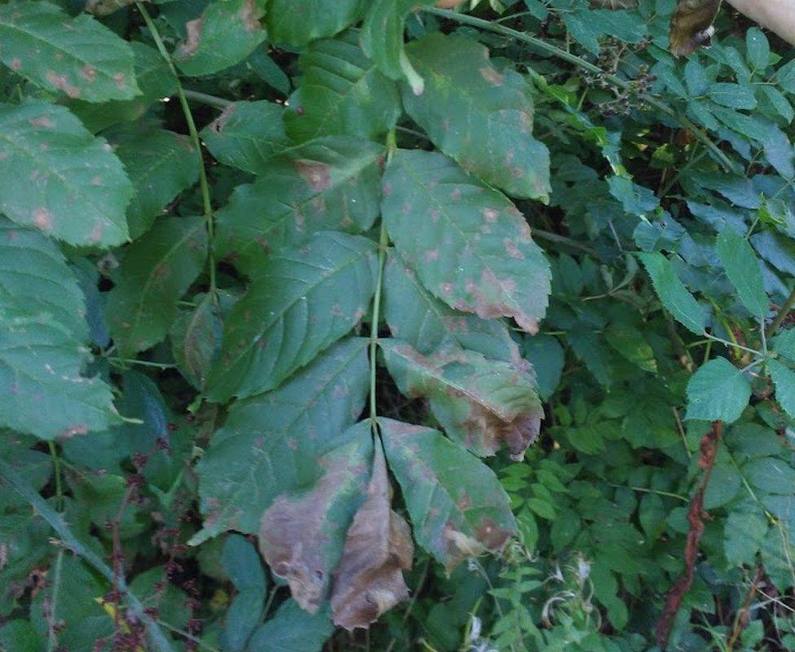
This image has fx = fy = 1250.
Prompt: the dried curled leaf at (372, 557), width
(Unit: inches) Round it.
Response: Edge to edge, the dried curled leaf at (372, 557) spans 1 inch.

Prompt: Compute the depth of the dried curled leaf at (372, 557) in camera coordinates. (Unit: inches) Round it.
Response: In camera coordinates, the dried curled leaf at (372, 557) has a depth of 18 inches.

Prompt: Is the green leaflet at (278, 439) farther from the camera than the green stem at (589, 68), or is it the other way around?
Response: From the camera's viewpoint, the farther of the green leaflet at (278, 439) and the green stem at (589, 68) is the green stem.

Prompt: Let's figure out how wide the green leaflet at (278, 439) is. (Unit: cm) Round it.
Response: The green leaflet at (278, 439) measures 4 centimeters across.

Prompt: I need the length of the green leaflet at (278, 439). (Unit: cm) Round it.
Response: In real life, the green leaflet at (278, 439) is about 10 centimeters long.

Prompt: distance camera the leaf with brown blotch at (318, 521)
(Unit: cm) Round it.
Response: The leaf with brown blotch at (318, 521) is at a depth of 47 centimeters.

